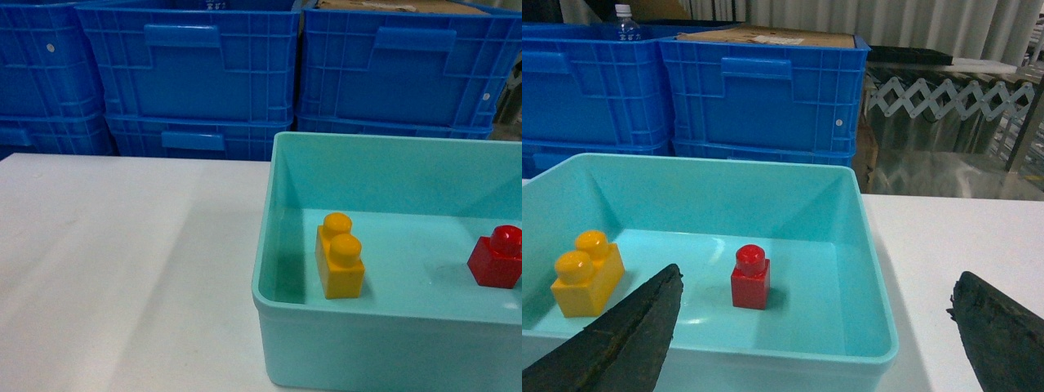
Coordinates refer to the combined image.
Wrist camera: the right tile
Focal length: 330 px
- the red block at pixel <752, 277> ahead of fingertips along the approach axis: 14.0 centimetres
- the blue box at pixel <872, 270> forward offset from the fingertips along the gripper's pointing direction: 9.2 centimetres
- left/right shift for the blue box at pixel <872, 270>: Right 4.5 centimetres
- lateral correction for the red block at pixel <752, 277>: Left
